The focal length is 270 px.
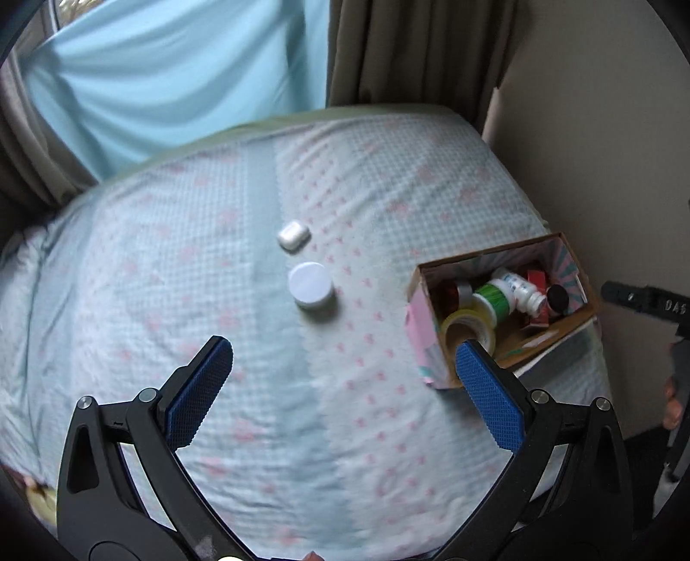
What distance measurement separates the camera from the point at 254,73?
704 millimetres

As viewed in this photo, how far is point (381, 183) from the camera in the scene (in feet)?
1.77

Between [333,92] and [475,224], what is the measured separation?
58.5 centimetres

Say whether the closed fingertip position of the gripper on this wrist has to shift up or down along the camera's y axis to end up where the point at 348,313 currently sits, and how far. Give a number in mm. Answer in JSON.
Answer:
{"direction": "down", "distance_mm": 41}

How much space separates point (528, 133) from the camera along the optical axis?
1.999 ft

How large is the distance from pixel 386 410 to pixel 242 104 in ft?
3.35

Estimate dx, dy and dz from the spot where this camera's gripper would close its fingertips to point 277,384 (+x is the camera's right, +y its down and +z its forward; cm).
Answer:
(-10.1, 14.5, 23.5)

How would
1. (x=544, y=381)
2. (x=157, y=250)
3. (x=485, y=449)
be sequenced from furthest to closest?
(x=157, y=250)
(x=544, y=381)
(x=485, y=449)

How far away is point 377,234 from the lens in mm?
482

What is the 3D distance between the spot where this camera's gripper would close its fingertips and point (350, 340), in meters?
0.28

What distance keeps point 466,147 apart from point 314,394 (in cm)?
67.2

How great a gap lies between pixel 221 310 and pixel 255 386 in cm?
14.5

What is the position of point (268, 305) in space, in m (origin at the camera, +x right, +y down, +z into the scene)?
(-0.127, 0.067, 0.426)

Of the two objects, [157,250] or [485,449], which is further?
[157,250]

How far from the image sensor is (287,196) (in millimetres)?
530

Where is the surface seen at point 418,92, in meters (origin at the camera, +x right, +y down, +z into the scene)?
(0.248, -0.582, 0.731)

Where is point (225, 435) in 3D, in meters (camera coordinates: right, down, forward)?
(-0.184, 0.262, 0.319)

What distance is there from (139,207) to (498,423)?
780 mm

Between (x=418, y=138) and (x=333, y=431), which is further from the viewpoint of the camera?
(x=418, y=138)

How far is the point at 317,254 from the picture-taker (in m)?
0.47

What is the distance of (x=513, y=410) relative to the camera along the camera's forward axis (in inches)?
2.36

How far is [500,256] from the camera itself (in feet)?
1.23

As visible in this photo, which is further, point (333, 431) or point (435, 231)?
point (435, 231)

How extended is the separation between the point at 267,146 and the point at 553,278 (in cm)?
71.5

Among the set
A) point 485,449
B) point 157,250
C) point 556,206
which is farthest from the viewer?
point 556,206

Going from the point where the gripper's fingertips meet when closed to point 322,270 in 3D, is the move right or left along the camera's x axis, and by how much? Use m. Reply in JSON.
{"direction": "left", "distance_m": 0.034}

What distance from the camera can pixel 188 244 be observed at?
1.572 ft
